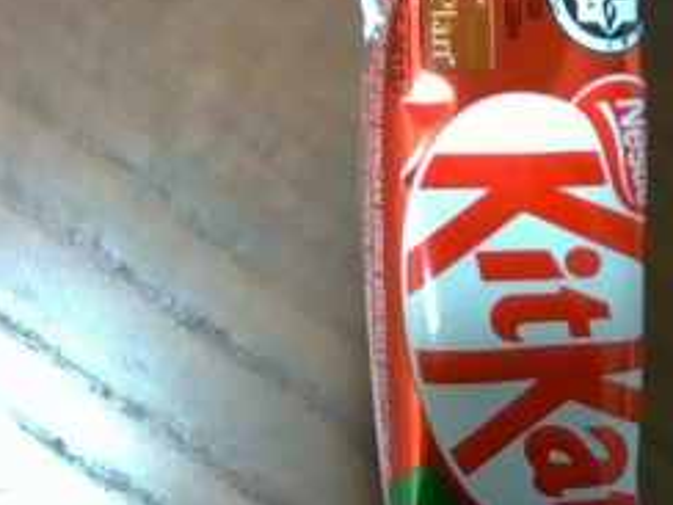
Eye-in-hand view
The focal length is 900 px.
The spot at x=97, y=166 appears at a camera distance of 0.109 meters.
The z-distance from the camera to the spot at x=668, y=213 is 0.105 meters.
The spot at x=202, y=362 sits 0.112 meters from the camera.
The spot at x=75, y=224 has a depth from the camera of 0.110 meters.
